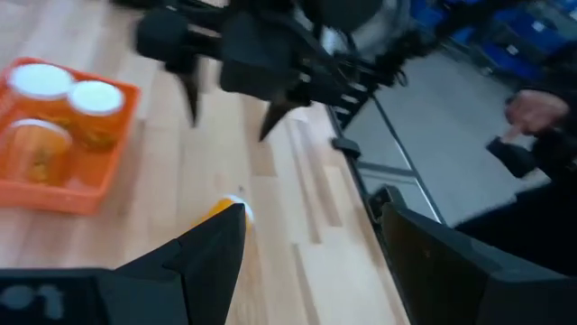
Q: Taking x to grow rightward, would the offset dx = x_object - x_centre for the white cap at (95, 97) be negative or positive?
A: negative
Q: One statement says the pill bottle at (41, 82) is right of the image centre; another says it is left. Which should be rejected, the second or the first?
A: the first
